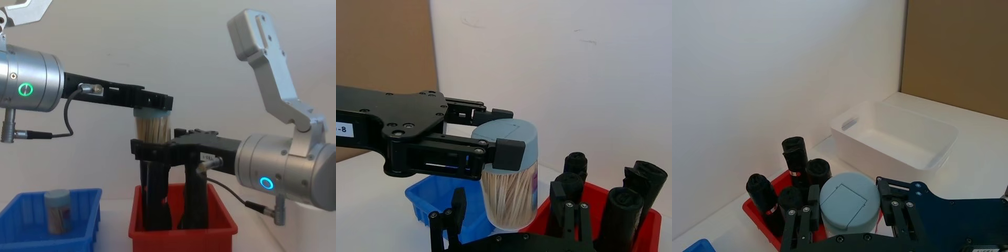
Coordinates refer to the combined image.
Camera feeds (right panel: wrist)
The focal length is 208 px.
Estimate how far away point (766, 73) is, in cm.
46.2
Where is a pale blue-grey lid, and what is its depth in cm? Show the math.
Pixel: (850, 205)
Endpoints: (820, 206), (880, 200)
Apparent size = sqrt((880 - 820)^2 + (206 - 200)^2) = 60 px
True size: about 4.8 cm
Distance = focal length * true size / apparent size = 208 * 4.8 / 60 = 16.6 cm
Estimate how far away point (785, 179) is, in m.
0.494
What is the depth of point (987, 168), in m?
0.526
